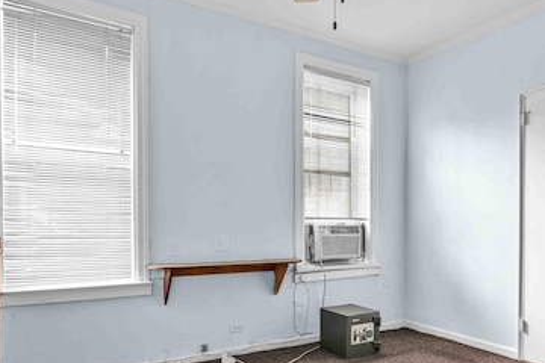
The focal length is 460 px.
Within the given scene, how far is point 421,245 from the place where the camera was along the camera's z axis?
13.9 feet

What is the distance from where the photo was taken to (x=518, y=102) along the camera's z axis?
3.40 metres

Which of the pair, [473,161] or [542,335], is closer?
[542,335]

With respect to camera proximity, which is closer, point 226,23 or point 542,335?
point 542,335

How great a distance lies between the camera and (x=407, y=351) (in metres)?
3.53

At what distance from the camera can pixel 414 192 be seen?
4.38 metres

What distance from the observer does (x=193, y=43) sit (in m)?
3.61

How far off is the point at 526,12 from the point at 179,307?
3.35 metres

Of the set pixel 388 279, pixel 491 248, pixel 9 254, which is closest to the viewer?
pixel 9 254

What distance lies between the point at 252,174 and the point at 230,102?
0.57m

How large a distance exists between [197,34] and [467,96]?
2.22 m

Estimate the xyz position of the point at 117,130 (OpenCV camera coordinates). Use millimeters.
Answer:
(-1018, -323, 3361)

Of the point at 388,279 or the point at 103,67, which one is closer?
the point at 103,67

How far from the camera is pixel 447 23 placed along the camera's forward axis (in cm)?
376

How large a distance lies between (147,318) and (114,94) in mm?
1535

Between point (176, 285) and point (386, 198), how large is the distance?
6.93 ft

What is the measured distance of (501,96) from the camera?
355 cm

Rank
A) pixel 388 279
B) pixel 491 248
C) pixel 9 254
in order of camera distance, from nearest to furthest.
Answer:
1. pixel 9 254
2. pixel 491 248
3. pixel 388 279

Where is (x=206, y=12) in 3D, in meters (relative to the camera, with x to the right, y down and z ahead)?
(-0.45, -1.23, 3.68)

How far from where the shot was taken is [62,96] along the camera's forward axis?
127 inches

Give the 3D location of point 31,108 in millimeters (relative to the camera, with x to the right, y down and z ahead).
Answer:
(-1441, -426, 3129)

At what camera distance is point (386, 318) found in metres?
4.27

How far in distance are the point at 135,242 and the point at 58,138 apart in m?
0.80
